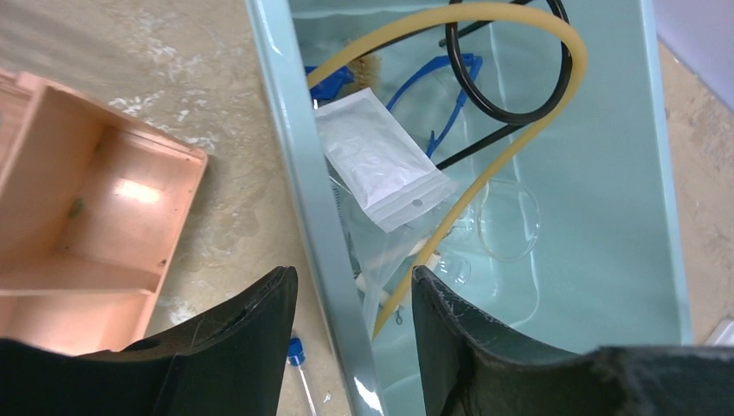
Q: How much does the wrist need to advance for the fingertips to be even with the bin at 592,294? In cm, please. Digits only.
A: 5.5
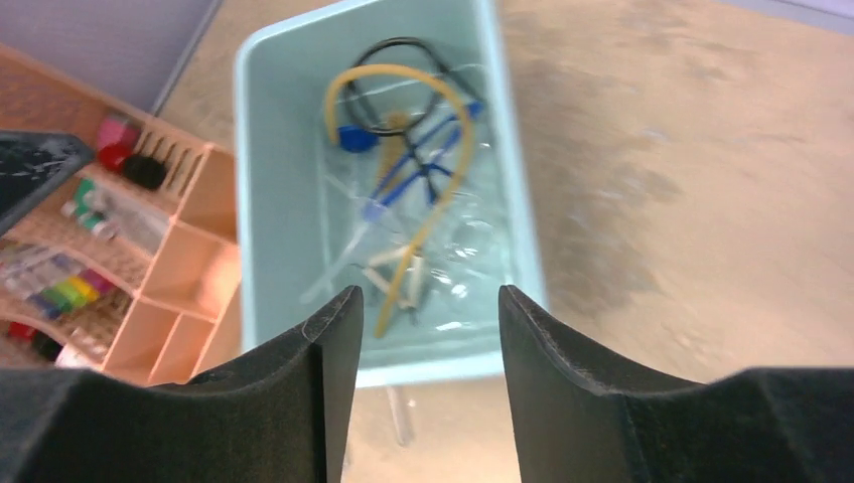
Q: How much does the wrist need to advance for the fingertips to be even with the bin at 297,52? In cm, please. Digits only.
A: 28.0
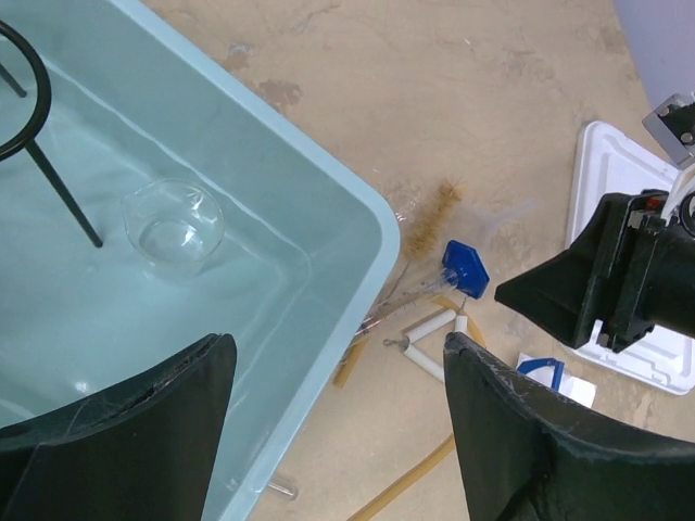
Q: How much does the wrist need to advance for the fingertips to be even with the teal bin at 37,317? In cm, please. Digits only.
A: 10.0
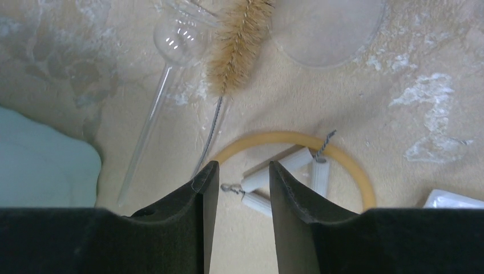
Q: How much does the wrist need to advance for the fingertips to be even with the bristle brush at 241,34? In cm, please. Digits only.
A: 6.3
